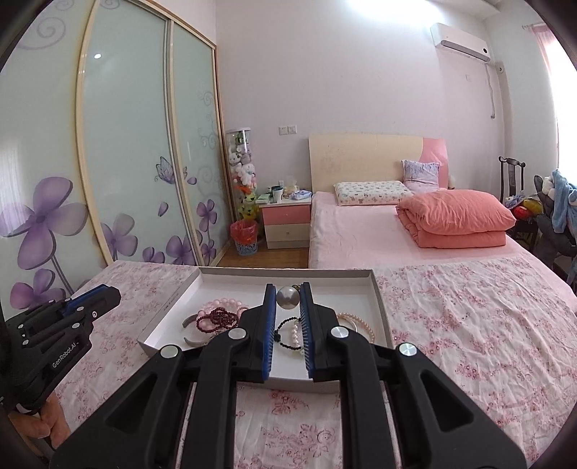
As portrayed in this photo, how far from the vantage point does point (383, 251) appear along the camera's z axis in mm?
1060

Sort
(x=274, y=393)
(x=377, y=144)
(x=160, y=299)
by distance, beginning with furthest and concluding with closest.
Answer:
(x=377, y=144) → (x=160, y=299) → (x=274, y=393)

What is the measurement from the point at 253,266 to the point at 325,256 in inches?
37.84

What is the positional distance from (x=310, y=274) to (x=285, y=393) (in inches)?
8.27

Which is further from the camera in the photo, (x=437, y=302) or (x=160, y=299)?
(x=160, y=299)

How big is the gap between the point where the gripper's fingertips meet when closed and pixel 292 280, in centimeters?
25.7

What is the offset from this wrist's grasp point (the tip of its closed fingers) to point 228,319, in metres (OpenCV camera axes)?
(-0.088, 0.087, 0.170)

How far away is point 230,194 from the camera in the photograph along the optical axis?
233.3cm

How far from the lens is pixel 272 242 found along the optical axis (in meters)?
2.13

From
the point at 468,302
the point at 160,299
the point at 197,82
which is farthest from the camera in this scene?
the point at 197,82

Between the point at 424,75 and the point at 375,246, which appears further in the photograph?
the point at 424,75

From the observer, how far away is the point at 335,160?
203.1cm

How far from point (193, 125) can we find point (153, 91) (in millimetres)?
539

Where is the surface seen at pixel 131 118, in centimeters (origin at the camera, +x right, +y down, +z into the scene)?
(-90.9, -67.5, 92.5)

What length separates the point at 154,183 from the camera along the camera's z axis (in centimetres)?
120.3

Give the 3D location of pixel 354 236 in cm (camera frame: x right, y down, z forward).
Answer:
(38.2, 1.1, 124.7)

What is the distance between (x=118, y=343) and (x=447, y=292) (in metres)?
0.57

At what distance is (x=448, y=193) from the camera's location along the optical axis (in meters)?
1.07

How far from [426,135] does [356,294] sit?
90.74 inches

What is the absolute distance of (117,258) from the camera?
2.935 feet

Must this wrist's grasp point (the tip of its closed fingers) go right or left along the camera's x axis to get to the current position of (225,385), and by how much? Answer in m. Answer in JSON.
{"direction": "left", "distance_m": 0.019}

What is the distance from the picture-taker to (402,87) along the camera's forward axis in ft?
5.52

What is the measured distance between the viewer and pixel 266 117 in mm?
2012

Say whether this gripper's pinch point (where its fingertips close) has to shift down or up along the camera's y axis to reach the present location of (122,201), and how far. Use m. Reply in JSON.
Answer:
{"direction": "up", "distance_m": 0.211}

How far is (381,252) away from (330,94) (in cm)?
165.7

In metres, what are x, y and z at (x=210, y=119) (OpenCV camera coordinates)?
(-0.752, -1.107, 1.864)
